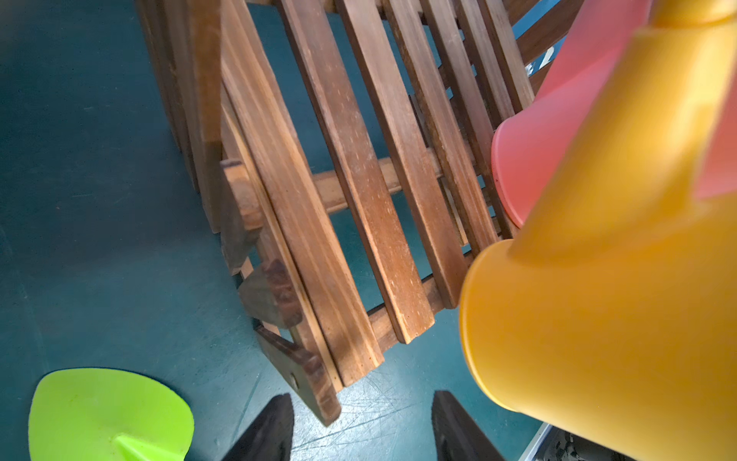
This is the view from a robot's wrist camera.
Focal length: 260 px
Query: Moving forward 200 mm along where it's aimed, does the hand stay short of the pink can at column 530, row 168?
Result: no
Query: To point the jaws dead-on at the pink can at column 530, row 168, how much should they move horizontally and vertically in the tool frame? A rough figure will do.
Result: Go 11 cm right and 5 cm up.
